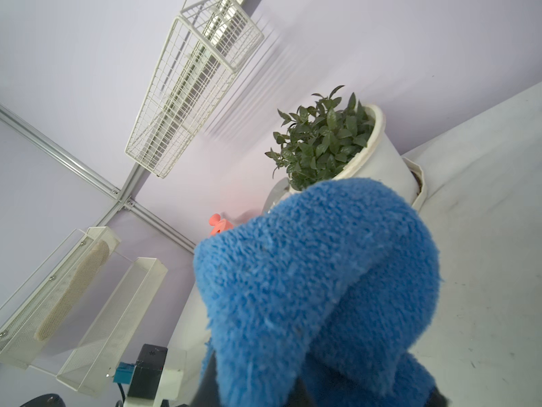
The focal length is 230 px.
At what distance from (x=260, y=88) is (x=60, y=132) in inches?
27.32

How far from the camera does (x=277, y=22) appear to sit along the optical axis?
0.370m

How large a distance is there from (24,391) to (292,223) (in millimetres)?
866

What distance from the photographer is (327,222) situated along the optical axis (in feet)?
0.222

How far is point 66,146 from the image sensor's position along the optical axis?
2.301 ft

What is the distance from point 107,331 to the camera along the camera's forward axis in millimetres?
628

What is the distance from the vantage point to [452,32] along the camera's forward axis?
34.4 centimetres

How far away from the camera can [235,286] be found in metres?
0.062

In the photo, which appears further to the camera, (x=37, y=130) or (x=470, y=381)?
(x=37, y=130)

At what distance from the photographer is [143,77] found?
0.480 meters

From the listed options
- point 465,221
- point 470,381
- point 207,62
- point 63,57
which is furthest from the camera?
point 63,57

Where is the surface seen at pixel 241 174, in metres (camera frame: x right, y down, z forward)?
(-0.084, -0.075, 0.615)

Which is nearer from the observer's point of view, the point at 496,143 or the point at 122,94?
the point at 496,143

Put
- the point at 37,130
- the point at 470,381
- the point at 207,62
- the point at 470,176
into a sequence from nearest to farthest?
the point at 470,381 < the point at 470,176 < the point at 207,62 < the point at 37,130

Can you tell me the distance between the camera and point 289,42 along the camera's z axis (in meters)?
0.387

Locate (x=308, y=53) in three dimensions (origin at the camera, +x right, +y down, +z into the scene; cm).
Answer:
(6.2, -23.9, 39.2)

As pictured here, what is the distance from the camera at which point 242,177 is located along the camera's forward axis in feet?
2.040

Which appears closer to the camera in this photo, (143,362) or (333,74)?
(143,362)

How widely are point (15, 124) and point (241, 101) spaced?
781mm

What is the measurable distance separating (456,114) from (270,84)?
321 millimetres

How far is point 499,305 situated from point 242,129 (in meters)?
0.471

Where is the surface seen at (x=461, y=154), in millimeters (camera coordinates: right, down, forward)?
(278, -68, 365)

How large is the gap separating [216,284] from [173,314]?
0.896 m
